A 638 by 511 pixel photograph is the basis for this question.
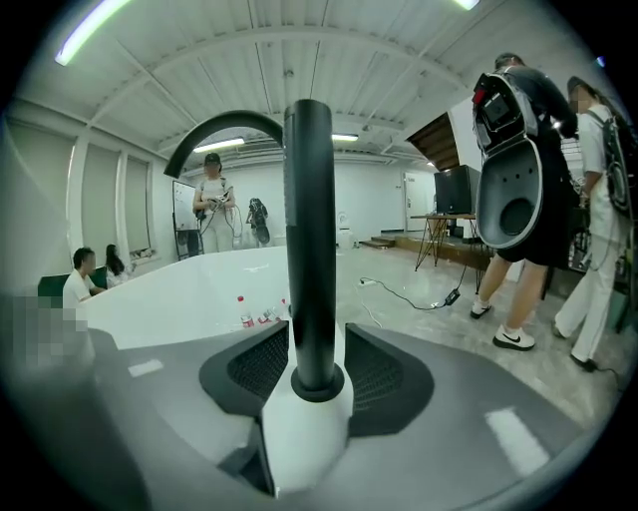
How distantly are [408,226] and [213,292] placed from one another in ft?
17.74

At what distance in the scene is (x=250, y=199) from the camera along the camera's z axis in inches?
150.48

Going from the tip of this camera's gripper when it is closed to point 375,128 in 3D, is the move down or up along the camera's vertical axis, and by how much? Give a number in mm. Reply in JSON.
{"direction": "up", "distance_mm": 2771}

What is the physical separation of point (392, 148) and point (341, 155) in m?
1.49

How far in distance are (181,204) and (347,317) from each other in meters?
3.33

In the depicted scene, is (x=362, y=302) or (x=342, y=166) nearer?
(x=362, y=302)

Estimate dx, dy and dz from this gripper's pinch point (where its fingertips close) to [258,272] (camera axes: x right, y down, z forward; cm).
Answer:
(-37.1, 8.7, 81.7)

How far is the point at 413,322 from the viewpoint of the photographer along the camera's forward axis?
92.3cm

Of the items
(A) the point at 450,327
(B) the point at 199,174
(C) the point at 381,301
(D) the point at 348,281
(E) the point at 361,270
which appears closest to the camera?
(A) the point at 450,327

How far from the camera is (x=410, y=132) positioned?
2498mm

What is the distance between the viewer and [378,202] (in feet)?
14.35

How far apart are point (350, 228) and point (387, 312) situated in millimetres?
3547

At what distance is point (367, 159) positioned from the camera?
12.565 feet

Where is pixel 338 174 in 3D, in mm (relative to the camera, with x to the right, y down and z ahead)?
(609, -2250, 4094)

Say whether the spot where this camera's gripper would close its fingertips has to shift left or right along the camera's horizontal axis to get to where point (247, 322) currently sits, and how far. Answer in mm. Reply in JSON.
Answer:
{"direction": "left", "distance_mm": 387}

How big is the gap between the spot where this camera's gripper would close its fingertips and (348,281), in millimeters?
1770

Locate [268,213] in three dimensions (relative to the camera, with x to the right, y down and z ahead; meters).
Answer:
(-1.336, -1.041, 3.935)

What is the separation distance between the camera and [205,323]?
0.71m

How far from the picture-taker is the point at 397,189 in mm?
4374

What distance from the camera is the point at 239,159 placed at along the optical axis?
3.39m

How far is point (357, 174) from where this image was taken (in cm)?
415.2

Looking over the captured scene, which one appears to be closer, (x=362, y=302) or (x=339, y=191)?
(x=362, y=302)

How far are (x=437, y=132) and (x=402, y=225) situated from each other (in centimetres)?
295.5

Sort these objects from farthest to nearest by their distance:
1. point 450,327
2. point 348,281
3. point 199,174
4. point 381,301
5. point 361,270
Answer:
1. point 199,174
2. point 361,270
3. point 348,281
4. point 381,301
5. point 450,327

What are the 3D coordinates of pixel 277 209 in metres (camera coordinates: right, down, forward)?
(-1.091, -1.150, 3.954)

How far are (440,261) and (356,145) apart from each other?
3.64m

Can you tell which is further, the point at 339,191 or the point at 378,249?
the point at 339,191
